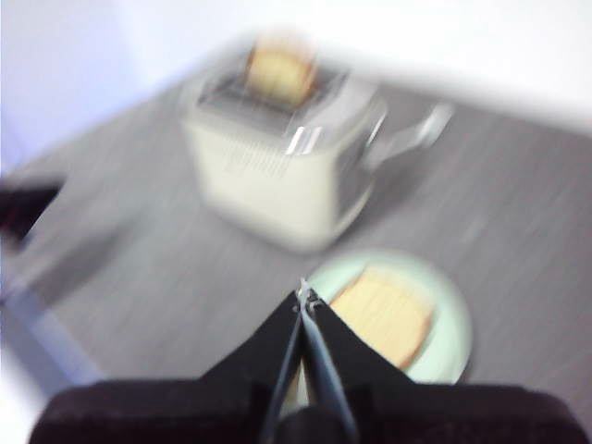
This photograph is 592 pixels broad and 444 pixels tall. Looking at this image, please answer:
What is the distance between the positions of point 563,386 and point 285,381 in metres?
0.443

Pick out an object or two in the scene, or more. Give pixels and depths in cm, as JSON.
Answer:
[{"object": "plate", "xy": [453, 342], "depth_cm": 46.2}, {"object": "toaster", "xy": [278, 176], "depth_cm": 49.6}]

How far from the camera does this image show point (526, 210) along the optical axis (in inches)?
23.74

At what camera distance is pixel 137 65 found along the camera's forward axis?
143.3cm

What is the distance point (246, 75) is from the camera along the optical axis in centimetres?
53.9

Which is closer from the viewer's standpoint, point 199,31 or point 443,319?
point 443,319

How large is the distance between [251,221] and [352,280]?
0.592 ft

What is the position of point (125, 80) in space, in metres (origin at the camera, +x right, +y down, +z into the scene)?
(-0.565, -0.444, 1.330)

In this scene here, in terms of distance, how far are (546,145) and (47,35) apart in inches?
50.19

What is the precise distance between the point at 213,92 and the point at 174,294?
26.8 cm

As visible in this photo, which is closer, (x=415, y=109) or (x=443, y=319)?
(x=443, y=319)

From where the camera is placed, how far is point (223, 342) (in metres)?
0.490

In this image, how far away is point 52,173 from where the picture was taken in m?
0.769

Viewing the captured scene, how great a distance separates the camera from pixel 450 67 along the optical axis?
81.8 centimetres

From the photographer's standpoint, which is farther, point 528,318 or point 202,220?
point 202,220

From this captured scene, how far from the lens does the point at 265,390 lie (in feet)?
0.234

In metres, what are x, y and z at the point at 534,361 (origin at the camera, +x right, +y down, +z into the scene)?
(0.244, 0.149, 0.443)

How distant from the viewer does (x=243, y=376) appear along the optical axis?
3.13 inches
